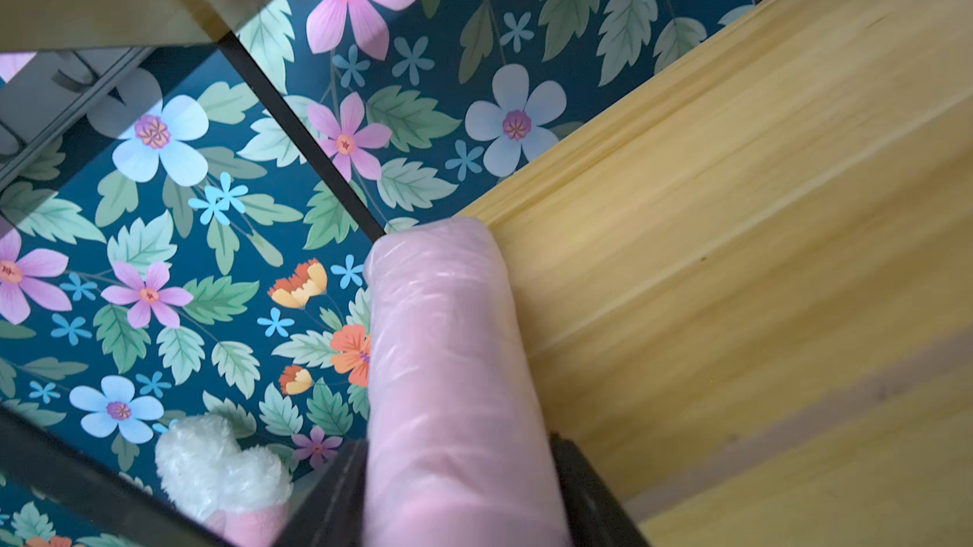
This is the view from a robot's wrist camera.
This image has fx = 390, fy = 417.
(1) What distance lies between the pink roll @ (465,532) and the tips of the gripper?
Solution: 0.029 m.
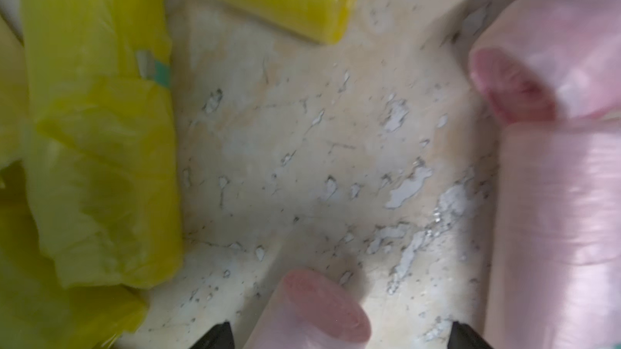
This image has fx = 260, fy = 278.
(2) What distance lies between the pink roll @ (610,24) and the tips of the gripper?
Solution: 0.127 m.
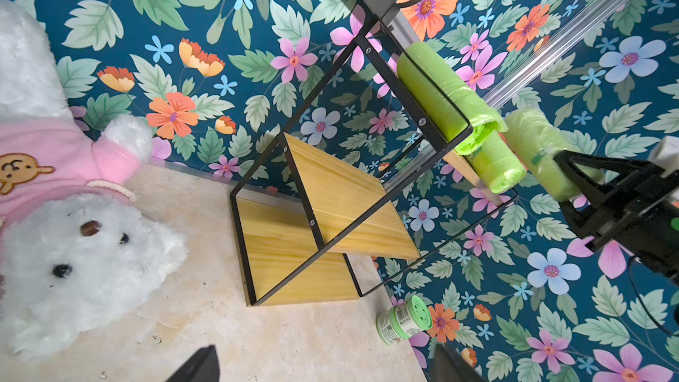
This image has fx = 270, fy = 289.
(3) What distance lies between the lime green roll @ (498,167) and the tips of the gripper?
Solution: 0.310 m.
